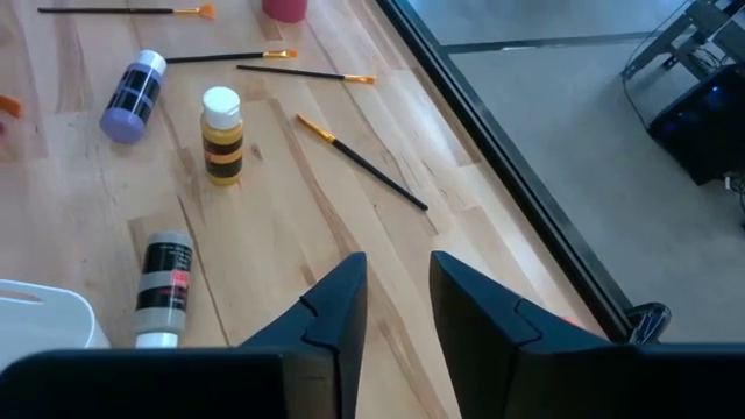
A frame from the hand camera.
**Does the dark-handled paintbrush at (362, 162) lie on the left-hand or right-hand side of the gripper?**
That's left.

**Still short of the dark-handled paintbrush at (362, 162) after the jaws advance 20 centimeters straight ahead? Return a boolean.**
True

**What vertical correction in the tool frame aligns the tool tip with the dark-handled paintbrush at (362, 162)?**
Shift 4.7 centimeters down.

